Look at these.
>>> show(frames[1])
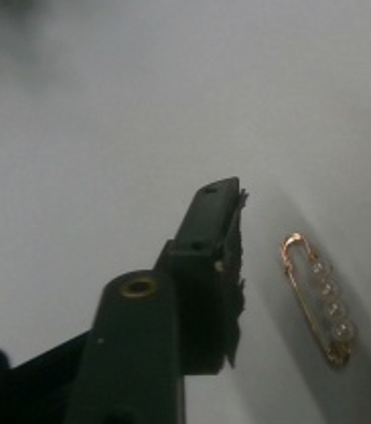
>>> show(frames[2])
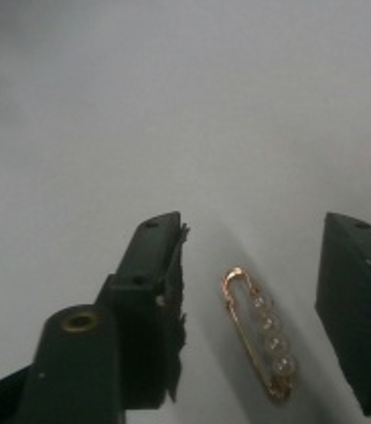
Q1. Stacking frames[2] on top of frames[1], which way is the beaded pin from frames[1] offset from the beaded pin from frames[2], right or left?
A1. right

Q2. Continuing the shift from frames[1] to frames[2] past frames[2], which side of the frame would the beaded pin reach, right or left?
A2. left

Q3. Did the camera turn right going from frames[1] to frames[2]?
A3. yes

